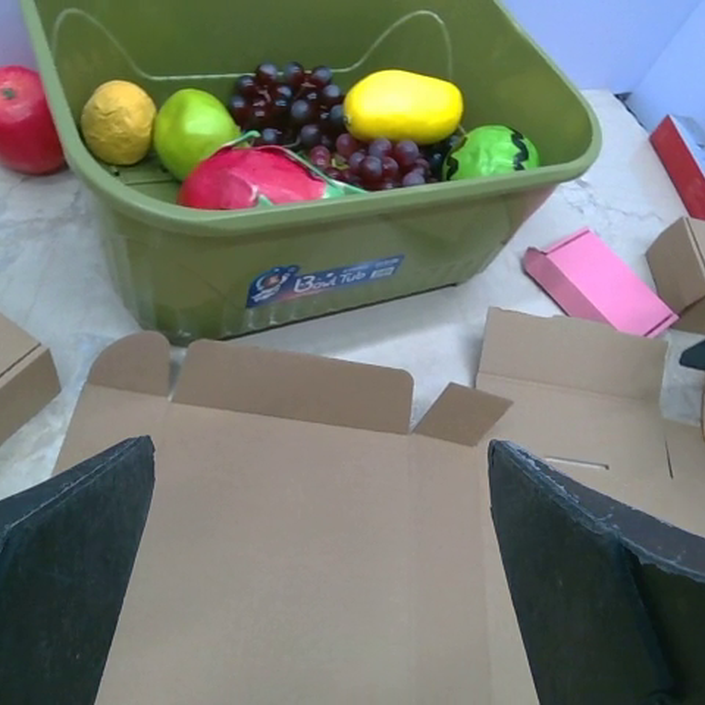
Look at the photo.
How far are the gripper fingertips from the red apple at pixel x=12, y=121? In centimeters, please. The red apple at pixel x=12, y=121 is 42.9 centimeters away.
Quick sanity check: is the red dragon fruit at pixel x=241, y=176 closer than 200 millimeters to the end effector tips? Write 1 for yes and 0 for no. 0
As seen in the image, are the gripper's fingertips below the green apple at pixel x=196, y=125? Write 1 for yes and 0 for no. 1.
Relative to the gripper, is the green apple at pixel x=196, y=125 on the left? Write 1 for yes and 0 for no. 1
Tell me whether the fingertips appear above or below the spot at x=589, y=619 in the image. The fingertips appear above the spot at x=589, y=619 in the image.
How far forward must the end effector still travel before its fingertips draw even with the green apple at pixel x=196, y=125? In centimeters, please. 34.3 centimeters along the approach axis.
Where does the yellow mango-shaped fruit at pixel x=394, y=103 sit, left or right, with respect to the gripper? For the yellow mango-shaped fruit at pixel x=394, y=103, it's right.
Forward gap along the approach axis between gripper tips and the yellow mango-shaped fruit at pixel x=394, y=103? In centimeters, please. Close to 39.1 centimeters.
